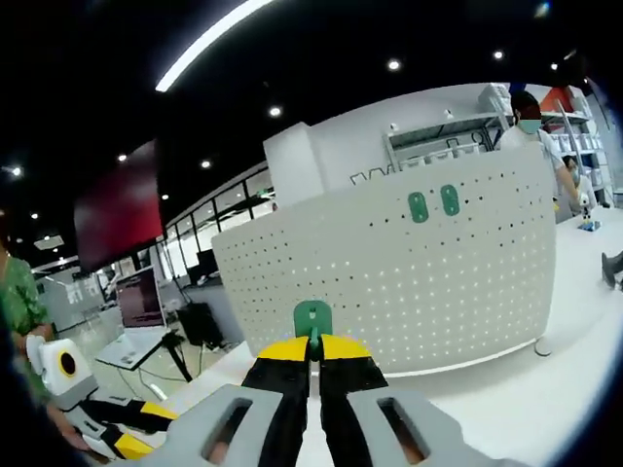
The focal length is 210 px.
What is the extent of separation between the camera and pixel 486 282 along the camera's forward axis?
0.777ft

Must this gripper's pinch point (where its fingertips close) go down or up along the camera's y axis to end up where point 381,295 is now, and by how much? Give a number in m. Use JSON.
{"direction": "down", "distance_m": 0.033}

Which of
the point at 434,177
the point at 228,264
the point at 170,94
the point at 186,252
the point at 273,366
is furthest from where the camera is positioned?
the point at 186,252

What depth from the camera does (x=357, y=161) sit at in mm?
2588

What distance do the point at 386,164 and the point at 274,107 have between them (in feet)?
5.241

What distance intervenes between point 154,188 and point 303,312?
0.635 m

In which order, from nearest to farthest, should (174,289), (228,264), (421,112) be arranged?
(228,264), (421,112), (174,289)

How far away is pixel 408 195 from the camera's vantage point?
0.271 meters

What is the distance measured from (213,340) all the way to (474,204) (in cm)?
283.7

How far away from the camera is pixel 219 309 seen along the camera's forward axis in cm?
220.2

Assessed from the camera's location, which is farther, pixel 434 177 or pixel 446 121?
pixel 446 121

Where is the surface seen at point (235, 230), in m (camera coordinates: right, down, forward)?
(-0.170, -0.022, 0.416)

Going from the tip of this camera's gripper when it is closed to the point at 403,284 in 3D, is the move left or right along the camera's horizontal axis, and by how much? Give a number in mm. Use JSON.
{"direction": "right", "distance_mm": 127}

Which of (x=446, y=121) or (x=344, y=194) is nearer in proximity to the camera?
(x=344, y=194)

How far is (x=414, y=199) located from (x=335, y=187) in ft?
8.480

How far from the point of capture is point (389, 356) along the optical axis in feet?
1.063

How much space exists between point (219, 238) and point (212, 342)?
2.407 metres

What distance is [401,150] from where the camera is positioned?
2.298 m

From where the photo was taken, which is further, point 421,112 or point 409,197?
point 421,112

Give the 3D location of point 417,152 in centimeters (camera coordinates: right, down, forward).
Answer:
(130.8, -113.2, 222.7)

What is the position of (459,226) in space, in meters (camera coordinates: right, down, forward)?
(0.211, -0.021, 0.246)

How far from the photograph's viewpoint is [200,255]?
2619mm

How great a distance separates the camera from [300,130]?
2.569 metres

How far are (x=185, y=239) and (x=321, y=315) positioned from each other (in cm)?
609.3

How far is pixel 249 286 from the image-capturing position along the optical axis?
16.91 inches

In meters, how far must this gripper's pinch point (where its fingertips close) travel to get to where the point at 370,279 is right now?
0.205

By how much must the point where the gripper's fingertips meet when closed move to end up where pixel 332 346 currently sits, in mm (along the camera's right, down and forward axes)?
(-2, -2, -34)
